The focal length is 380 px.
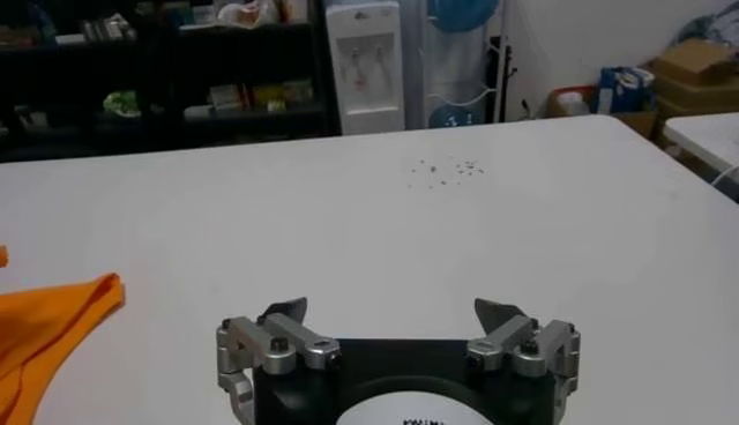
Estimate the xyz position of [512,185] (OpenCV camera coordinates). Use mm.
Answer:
(188, -39, 514)

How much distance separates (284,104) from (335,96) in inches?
11.45

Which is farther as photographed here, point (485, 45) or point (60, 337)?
point (485, 45)

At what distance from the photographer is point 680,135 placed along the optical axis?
22.48 inches

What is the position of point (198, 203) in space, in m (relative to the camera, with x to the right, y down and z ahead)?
(-0.257, -0.015, 0.552)

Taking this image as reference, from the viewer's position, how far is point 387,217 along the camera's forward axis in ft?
1.576

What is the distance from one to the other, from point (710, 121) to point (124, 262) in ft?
2.845

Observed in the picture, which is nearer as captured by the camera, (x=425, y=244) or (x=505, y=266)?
(x=505, y=266)

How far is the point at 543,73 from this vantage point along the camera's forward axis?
2011mm

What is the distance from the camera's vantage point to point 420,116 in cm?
188.7

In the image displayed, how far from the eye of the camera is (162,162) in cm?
68.1

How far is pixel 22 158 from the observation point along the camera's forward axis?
1098mm

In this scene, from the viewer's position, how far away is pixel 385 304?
0.365 metres

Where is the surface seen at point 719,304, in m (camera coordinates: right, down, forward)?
(0.304, 0.079, 0.329)

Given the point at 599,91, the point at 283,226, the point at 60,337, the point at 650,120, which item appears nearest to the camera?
the point at 60,337

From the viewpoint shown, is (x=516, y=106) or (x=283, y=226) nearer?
(x=283, y=226)

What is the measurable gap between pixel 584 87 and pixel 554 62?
0.234m

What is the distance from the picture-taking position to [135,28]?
1261mm

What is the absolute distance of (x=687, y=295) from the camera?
0.341 m

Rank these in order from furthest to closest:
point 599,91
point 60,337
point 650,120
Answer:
point 599,91, point 650,120, point 60,337

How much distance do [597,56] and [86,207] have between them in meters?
2.279

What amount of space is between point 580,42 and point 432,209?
1948mm

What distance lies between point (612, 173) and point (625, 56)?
1.918 metres
